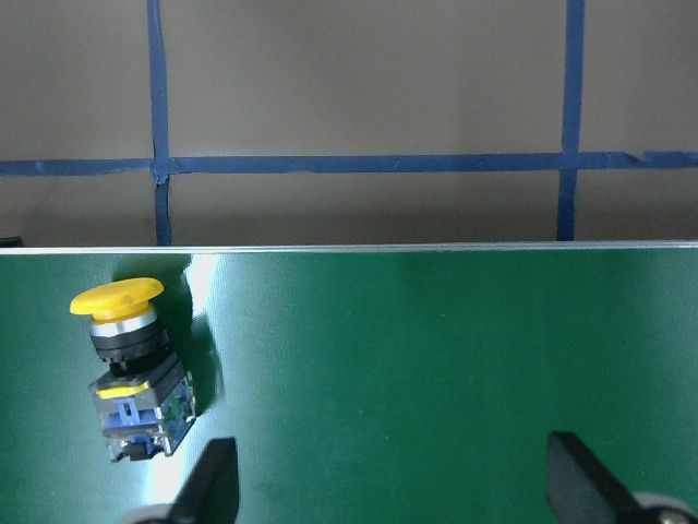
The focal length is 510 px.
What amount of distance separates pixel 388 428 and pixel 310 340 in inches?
2.31

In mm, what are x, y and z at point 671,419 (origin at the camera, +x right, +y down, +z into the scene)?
(153, 75, 241)

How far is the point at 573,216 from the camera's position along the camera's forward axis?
29.8 centimetres

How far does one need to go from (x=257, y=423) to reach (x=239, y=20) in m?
0.226

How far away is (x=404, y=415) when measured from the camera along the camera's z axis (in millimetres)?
249

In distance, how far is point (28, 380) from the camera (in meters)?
0.259

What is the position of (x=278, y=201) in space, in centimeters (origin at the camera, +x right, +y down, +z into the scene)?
(-4.4, -3.7, 30.8)

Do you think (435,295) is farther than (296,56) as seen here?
No

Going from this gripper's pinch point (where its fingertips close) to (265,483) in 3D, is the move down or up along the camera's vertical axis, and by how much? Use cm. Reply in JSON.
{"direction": "down", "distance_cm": 5.4}

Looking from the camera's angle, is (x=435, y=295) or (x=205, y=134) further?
(x=205, y=134)

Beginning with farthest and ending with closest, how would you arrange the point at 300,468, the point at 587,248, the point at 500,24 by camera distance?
the point at 500,24
the point at 300,468
the point at 587,248

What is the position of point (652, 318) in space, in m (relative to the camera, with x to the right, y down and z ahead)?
(0.140, 0.026, 0.235)

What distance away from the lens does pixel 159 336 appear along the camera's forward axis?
0.773 feet

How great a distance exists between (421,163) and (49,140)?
0.748ft

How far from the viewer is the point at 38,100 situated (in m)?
0.308

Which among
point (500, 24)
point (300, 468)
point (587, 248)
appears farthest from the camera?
point (500, 24)

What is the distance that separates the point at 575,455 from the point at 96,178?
30.0 centimetres

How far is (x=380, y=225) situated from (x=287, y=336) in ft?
0.314

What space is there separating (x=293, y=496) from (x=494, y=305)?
0.139 metres

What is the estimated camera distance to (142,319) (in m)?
0.228

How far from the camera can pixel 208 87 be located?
301 millimetres

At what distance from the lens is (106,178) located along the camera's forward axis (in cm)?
31.2

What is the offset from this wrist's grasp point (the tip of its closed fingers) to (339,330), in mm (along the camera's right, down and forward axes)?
(-17, -25, 86)

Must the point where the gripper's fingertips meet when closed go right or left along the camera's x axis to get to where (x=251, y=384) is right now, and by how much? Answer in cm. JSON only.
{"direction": "left", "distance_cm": 6.1}

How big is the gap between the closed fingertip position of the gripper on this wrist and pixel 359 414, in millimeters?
93

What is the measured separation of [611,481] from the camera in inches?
4.55

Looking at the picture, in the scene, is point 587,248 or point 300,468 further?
point 300,468
